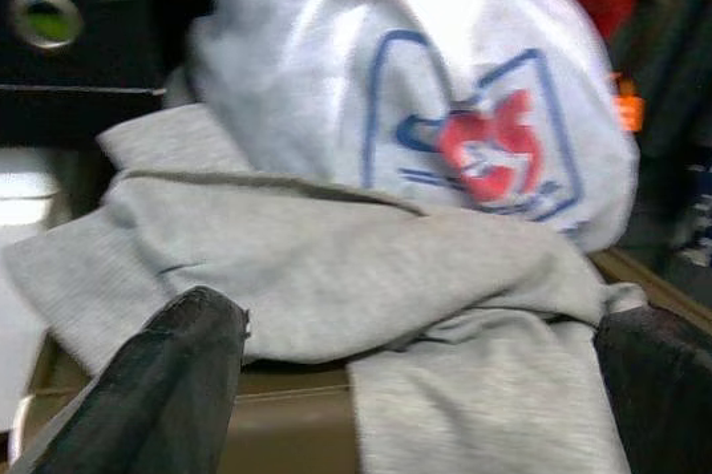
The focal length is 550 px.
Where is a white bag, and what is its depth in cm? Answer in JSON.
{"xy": [443, 101], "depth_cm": 30.0}
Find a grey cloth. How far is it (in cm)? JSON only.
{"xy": [389, 275], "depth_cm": 23.5}
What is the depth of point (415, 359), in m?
0.238
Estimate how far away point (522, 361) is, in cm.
24.0
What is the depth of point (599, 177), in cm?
37.4
